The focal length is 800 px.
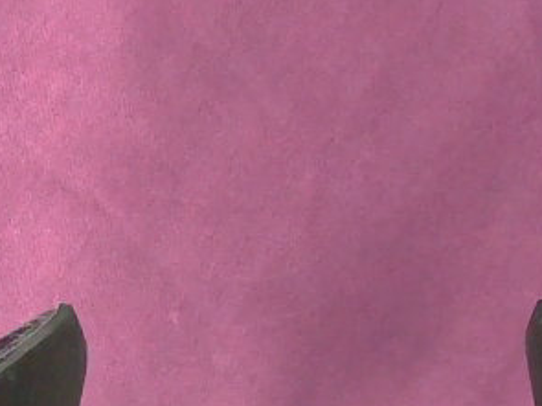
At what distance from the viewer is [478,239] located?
221 mm

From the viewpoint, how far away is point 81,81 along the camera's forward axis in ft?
0.717

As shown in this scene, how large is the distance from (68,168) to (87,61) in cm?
2.9

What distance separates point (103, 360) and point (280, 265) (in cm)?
5.6

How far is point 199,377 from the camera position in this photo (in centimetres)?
22.3

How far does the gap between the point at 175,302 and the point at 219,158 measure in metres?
0.042

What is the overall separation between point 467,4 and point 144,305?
0.122 metres

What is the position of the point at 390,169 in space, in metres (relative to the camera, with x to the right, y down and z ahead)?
(0.033, -0.009, 0.220)

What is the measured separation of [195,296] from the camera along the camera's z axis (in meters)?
0.222

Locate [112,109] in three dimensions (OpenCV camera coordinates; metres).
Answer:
(-0.042, -0.025, 0.219)

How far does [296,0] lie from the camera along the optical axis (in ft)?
0.713

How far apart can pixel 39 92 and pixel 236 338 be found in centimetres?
8.6

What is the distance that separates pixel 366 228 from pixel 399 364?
0.040 m

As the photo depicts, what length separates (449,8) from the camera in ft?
0.712

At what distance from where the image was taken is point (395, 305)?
222mm

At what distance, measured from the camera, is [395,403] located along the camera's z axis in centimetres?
22.4

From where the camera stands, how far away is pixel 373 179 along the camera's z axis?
220 millimetres

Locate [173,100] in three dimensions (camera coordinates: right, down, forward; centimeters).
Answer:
(-2.6, -2.8, 21.9)
